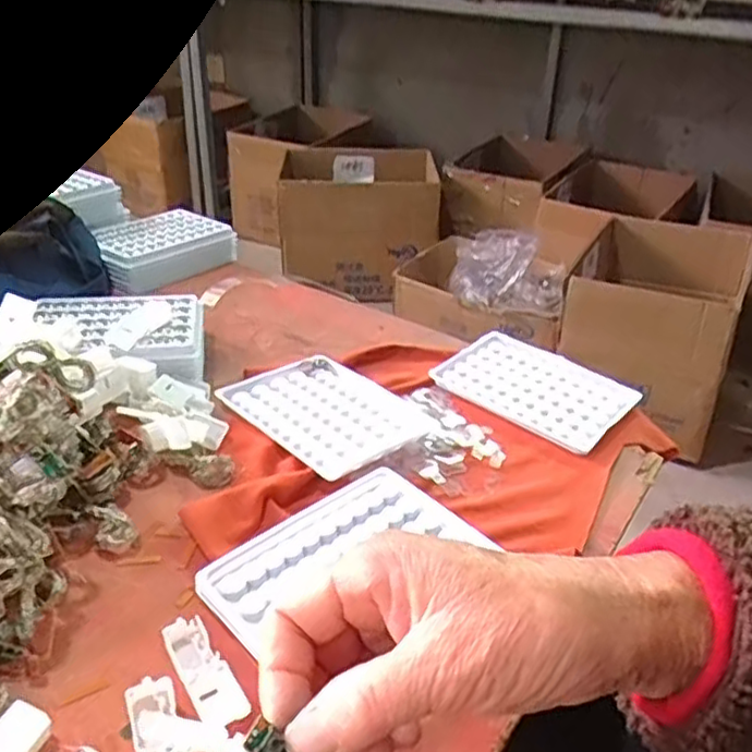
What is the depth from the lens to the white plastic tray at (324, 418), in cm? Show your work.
Edges: (216, 391), (430, 426)
Actual size across the line of sight ≈ 14.6 cm
Size in the image = √((430 - 216)² + (426 - 391)²) = 217 px
Focal length ≈ 720 px
Distance from the camera = focal length × actual size / size in the image = 720 × 14.6 / 217 = 48.4 cm
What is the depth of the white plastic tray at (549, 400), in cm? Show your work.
Edges: (430, 371), (642, 398)
Actual size across the line of sight ≈ 15.6 cm
Size in the image = √((642 - 430)² + (398 - 371)²) = 214 px
Distance from the camera = focal length × actual size / size in the image = 720 × 15.6 / 214 = 52.5 cm
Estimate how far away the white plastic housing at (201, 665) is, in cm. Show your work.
Edges: (174, 621), (232, 723)
Actual size across the line of sight ≈ 5.1 cm
Size in the image = √((232 - 174)² + (723 - 621)²) = 117 px
Distance from the camera = focal length × actual size / size in the image = 720 × 5.1 / 117 = 31.4 cm
